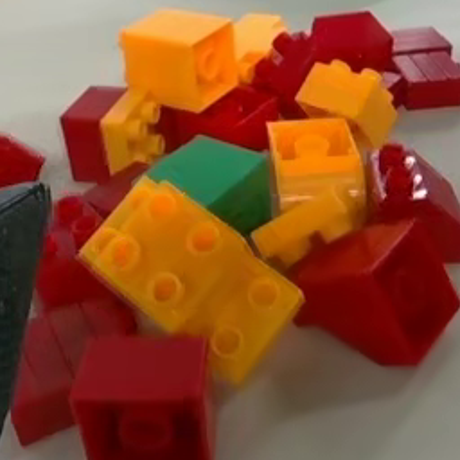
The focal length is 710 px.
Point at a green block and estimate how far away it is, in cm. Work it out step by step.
Pixel: (227, 178)
Opposite edges: (178, 149), (269, 203)
Size in the image = √((269 - 178)² + (203 - 149)²) = 106 px
True size ≈ 3.7 cm
Depth = focal length × true size / size in the image = 710 × 3.7 / 106 = 24.8 cm
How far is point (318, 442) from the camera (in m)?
0.186
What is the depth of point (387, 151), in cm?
23.4
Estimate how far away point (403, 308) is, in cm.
19.7
